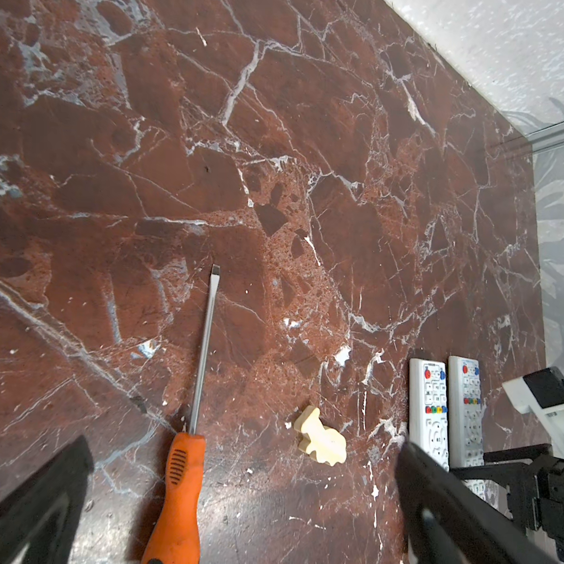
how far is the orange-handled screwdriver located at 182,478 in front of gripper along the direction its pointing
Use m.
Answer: 0.049 meters
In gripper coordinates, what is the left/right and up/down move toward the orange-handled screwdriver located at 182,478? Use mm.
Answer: 31 millimeters to the left and 81 millimeters down
